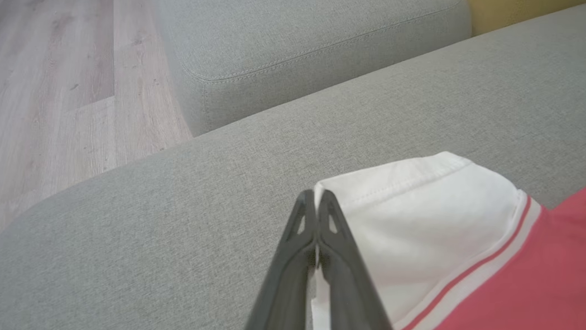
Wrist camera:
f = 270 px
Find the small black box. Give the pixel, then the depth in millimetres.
not in frame
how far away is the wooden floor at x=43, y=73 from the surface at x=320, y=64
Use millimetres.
1282 millimeters
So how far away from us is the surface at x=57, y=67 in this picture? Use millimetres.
1153 millimeters
